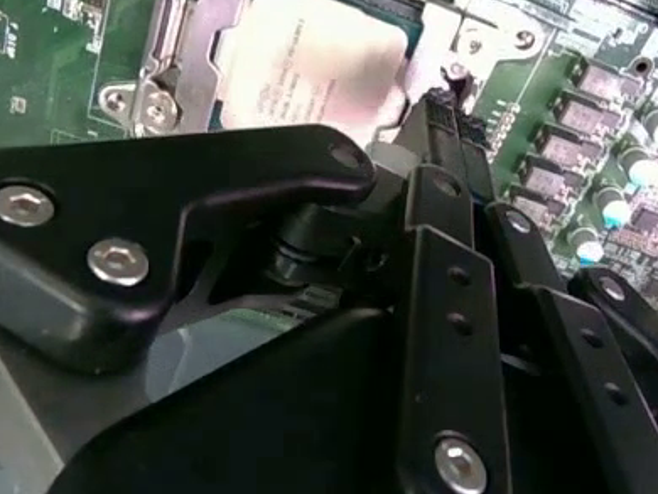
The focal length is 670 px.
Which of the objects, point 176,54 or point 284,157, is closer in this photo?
point 284,157

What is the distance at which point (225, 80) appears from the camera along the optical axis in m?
0.169

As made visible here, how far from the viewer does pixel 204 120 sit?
0.578 feet

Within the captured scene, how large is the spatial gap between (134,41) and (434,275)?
121mm

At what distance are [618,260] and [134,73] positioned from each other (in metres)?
0.150

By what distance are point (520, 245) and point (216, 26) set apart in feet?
0.305

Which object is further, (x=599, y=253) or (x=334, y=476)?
(x=599, y=253)

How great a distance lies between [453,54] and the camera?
0.162m

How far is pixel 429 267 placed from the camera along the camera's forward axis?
0.090m

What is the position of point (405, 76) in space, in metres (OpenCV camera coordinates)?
(0.019, -0.042, 0.163)

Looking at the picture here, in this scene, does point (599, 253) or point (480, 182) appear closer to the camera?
point (480, 182)

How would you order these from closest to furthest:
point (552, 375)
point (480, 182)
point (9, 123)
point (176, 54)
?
1. point (552, 375)
2. point (480, 182)
3. point (176, 54)
4. point (9, 123)

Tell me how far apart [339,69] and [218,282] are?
0.079 m

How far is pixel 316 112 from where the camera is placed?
170 mm

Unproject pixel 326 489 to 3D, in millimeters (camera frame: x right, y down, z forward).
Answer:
(0, 23, 65)

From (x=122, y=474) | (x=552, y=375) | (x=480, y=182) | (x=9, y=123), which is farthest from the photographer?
(x=9, y=123)

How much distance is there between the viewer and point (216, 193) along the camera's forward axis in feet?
0.297

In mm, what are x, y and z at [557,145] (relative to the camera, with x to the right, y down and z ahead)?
(60, -27, 170)

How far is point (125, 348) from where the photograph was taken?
0.241 feet

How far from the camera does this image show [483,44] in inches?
6.26

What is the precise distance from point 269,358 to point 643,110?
0.139m

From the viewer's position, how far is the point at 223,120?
176 mm

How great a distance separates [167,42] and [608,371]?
0.424ft
